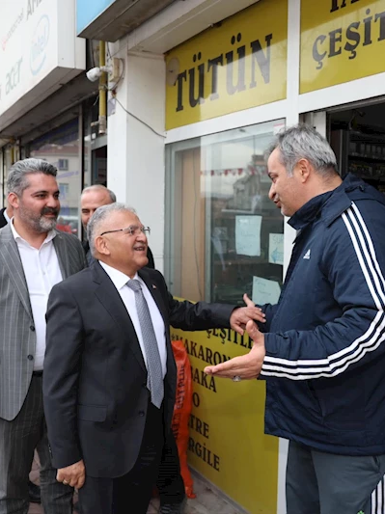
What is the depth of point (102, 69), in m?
4.441
